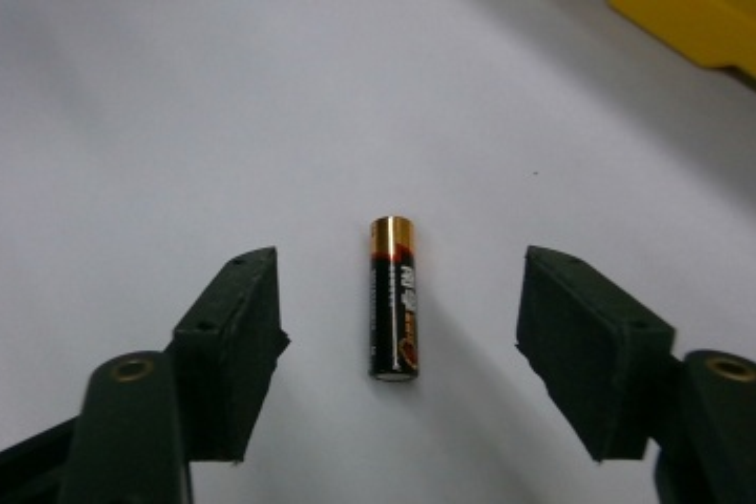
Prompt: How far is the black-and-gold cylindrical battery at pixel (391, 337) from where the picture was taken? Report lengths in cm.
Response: 12.7 cm

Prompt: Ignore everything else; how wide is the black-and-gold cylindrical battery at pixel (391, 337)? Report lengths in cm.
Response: 1.3 cm

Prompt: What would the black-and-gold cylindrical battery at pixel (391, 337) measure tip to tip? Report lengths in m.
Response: 0.049 m

